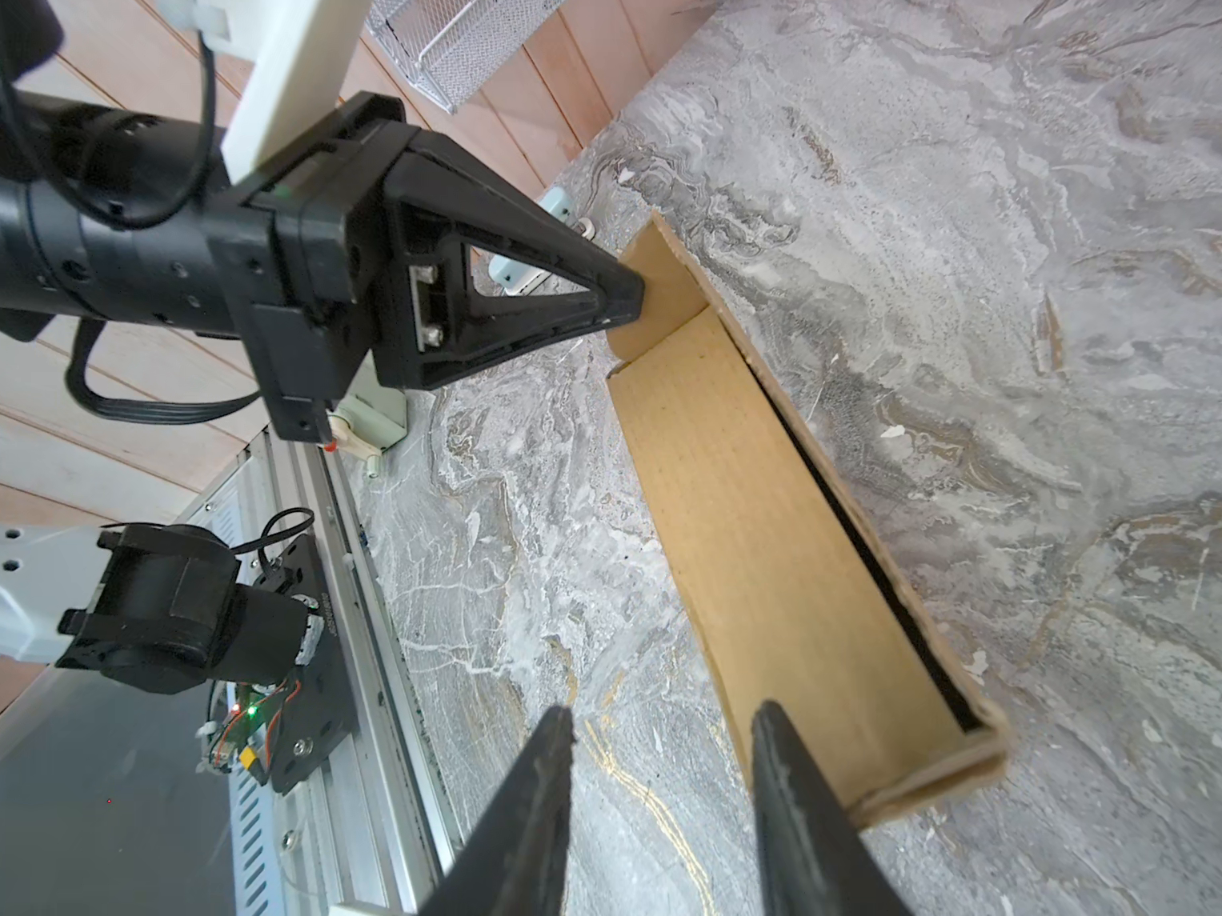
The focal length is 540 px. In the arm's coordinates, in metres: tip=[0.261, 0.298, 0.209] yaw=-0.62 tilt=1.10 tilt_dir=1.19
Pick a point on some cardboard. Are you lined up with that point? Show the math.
Cardboard: at (736, 534)
Spot straight below the gripper: (854, 779)
Error right in the picture ≈ 0.003 m
Error up in the picture ≈ 0.049 m
Picture right, in the arm's axes = (cos(yaw), sin(yaw)) = (cos(-0.62), sin(-0.62)) = (0.814, -0.581)
Picture up, in the arm's axes = (-sin(yaw), cos(yaw)) = (0.581, 0.814)
Move = error right × picture right + error up × picture up = 0.003 × (0.814, -0.581) + 0.049 × (0.581, 0.814) = (0.031, 0.038) m
New position = tip + move = (0.261, 0.298) + (0.031, 0.038) = (0.292, 0.336) m
Length of the move = √(0.031² + 0.038²) = 0.049 m
Lined up (within 0.02 m)? 0.049 ≥ 0.02, so no
